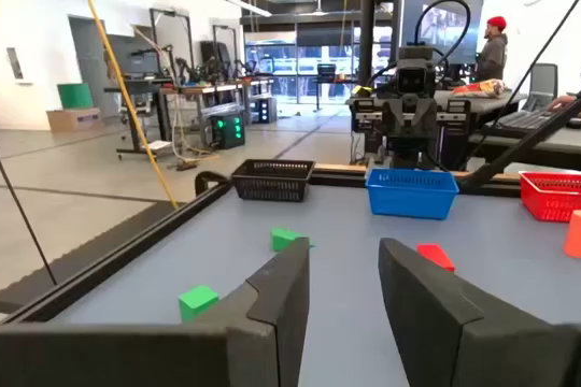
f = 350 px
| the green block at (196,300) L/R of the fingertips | left |
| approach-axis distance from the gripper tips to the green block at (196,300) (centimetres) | 19 |
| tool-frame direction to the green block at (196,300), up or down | down |
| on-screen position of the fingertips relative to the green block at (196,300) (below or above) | above |
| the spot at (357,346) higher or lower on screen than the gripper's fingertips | lower |
